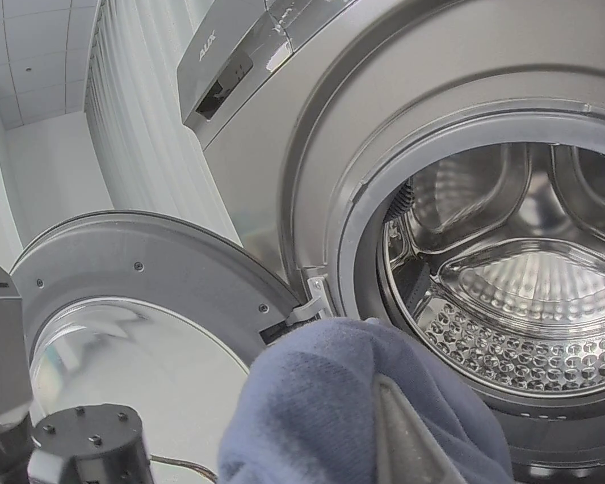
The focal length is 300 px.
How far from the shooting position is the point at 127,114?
6.822ft

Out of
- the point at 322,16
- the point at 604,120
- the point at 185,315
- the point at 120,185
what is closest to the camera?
the point at 604,120

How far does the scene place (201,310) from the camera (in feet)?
0.943

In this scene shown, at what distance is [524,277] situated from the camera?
0.402 meters

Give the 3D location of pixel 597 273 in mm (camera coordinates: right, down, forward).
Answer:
(443, 58, 315)

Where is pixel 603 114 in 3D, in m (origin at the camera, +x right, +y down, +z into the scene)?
(0.138, -0.058, 0.086)

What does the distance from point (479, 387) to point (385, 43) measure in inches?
14.36

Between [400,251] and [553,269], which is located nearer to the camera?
[553,269]

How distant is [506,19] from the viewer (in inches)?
3.99

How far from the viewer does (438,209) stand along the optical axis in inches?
19.20

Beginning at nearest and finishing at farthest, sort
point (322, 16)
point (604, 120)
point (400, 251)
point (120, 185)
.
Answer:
point (604, 120)
point (322, 16)
point (400, 251)
point (120, 185)

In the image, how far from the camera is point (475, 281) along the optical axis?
47.8cm

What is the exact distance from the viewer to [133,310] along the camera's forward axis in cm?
28.4

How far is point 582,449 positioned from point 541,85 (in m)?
0.299

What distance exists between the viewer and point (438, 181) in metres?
0.464

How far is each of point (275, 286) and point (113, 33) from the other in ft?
9.148

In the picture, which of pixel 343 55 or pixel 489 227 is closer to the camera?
pixel 343 55

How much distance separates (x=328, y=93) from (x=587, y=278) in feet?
1.547

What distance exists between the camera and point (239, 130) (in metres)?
0.286

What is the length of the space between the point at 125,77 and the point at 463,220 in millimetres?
2458

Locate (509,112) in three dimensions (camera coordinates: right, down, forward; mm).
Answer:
(104, -67, 119)

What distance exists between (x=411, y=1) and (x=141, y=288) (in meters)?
0.322
